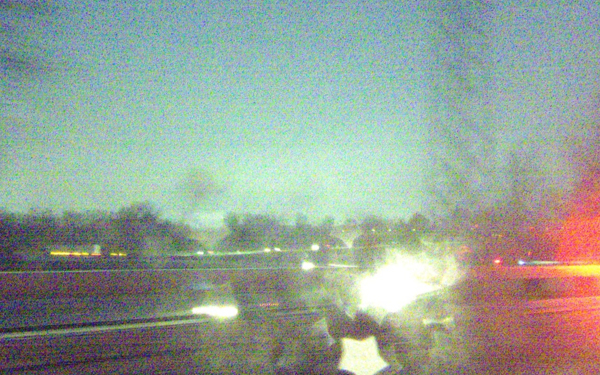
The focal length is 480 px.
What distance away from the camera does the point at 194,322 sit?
20467mm

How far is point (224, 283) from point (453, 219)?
16.5 metres

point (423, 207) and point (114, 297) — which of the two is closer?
point (114, 297)

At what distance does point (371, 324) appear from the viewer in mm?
4798

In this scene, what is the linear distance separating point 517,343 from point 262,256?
4.15 meters

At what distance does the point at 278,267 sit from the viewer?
4414 millimetres

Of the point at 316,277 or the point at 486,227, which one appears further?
the point at 486,227

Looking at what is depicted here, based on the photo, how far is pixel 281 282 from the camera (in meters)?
4.39

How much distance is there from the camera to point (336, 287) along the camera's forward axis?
16.1 ft

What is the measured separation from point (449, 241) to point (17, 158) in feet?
50.5

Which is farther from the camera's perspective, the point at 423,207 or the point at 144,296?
the point at 423,207

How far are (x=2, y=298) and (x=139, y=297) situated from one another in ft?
3.03

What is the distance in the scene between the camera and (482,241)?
785 inches

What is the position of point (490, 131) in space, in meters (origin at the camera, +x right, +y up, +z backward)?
(7.35, 2.05, -19.90)

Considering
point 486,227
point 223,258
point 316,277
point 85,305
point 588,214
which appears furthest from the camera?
point 588,214

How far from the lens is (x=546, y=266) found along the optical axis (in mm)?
6868

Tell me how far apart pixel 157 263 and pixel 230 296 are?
2.81ft

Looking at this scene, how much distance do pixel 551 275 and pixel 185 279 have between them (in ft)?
18.9

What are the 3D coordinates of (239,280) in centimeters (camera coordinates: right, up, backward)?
(-54, -79, -415)

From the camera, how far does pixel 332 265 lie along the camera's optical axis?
4.86 meters

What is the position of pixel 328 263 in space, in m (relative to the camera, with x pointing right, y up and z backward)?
(0.28, -0.73, -4.83)

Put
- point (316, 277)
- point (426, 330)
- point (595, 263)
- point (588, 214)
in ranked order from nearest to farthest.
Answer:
point (316, 277)
point (426, 330)
point (595, 263)
point (588, 214)

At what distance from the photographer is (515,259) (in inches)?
258
